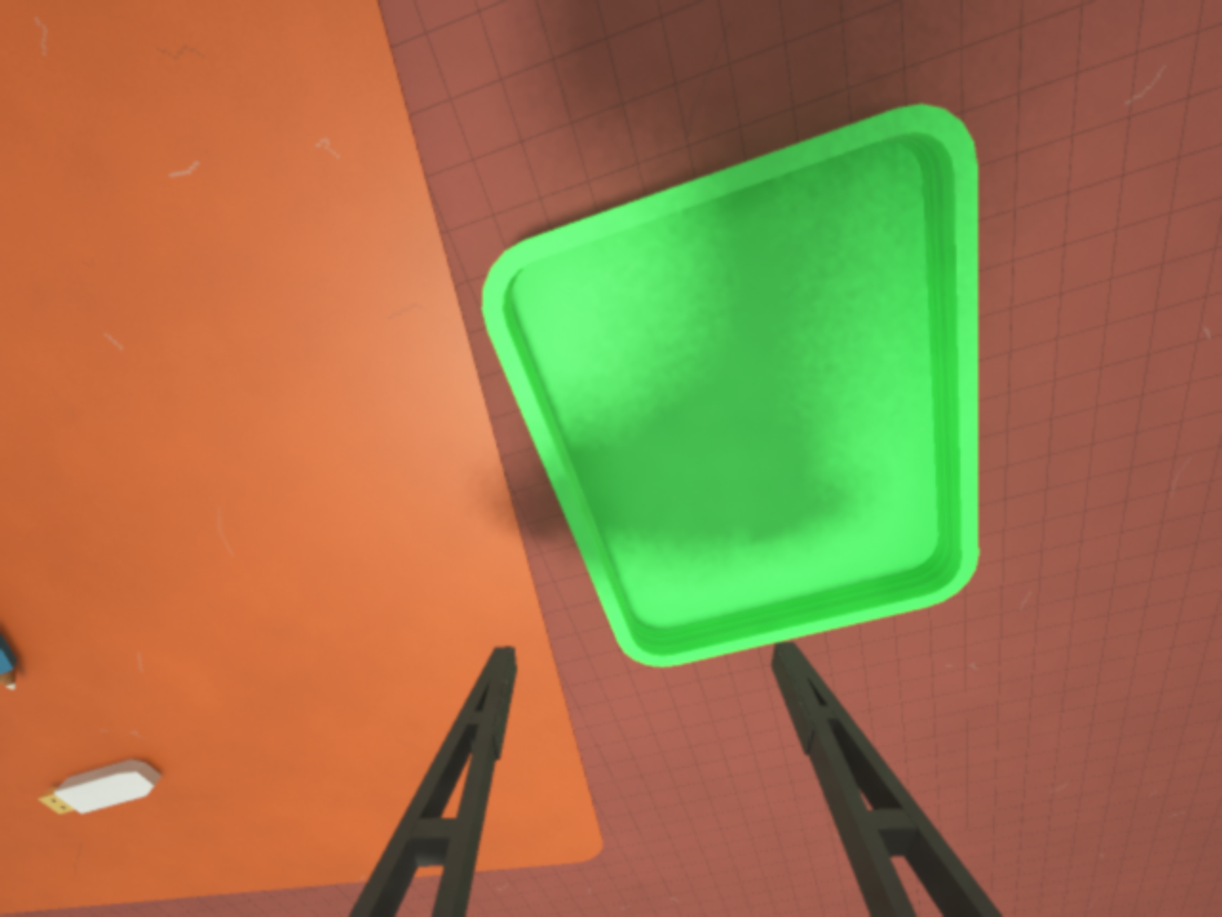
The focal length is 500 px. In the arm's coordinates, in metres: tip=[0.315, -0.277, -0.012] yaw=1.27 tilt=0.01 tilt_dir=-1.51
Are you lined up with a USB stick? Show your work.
USB stick: pixel (102, 788)
Where the gripper would land: (636, 554)
Gap right in the picture ≈ -0.225 m
Gap up in the picture ≈ -0.115 m
Picture right, in the arm's axes = (cos(yaw), sin(yaw)) = (cos(1.27), sin(1.27)) = (0.296, 0.955)
Picture up, in the arm's axes = (-sin(yaw), cos(yaw)) = (-0.955, 0.296)
Move = gap right * picture right + gap up * picture up = -0.225 * (0.296, 0.955) + (-0.115) * (-0.955, 0.296) = (0.043, -0.249) m
Target = tip + move = (0.315, -0.277) + (0.043, -0.249) = (0.358, -0.526) m
Distance to move = sqrt(0.043^2 + (-0.249)^2) = 0.253 m
Lined up (within 0.02 m)? 0.253 >= 0.02, so no
